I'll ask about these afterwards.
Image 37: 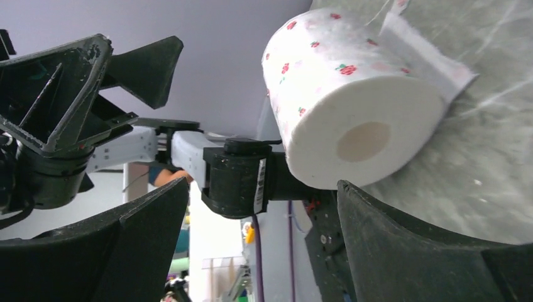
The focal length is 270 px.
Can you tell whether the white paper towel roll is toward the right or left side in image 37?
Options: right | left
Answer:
right
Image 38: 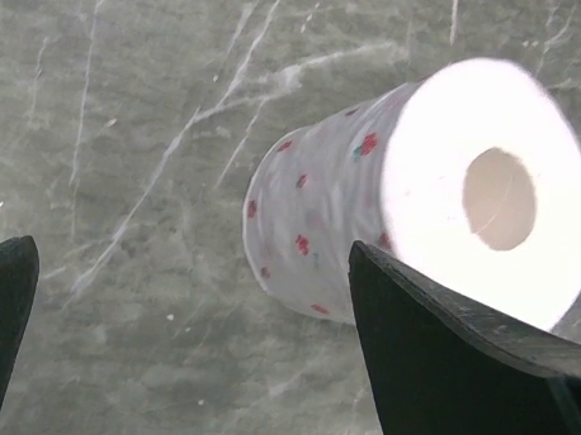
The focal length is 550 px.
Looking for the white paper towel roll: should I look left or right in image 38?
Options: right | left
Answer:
right
